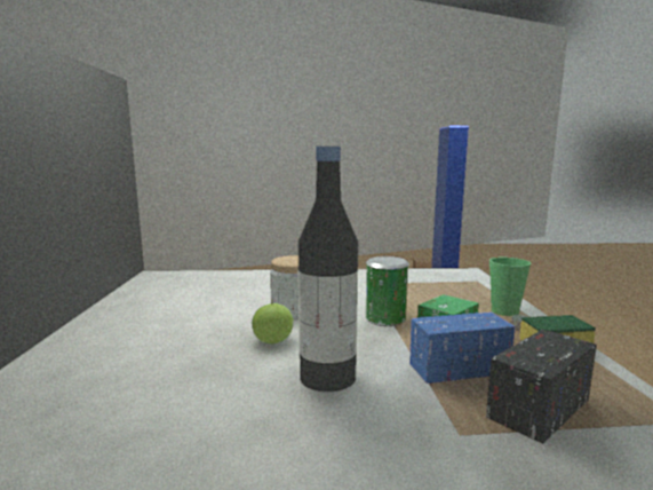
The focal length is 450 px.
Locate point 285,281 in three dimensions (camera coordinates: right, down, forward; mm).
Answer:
(-72, 66, 788)

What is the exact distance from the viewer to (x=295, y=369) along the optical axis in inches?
24.42

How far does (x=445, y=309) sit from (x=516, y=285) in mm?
145

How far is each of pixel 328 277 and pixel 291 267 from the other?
263 millimetres

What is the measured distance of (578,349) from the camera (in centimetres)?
50.6

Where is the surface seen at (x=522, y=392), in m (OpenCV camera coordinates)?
(0.206, 0.156, 0.462)

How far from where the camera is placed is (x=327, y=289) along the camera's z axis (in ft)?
1.748

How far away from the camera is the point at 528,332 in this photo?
688mm

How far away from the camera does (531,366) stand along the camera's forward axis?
464 mm

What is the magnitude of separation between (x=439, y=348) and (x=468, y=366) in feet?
0.173

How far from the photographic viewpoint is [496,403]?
1.596ft

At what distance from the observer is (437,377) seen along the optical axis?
57.8 centimetres

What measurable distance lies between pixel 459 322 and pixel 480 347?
0.141 feet

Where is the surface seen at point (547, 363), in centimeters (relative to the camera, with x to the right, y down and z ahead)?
(23.7, 12.8, 47.2)

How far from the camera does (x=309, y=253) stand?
53.2 centimetres

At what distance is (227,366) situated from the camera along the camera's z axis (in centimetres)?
62.8

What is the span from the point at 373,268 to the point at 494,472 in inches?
15.66
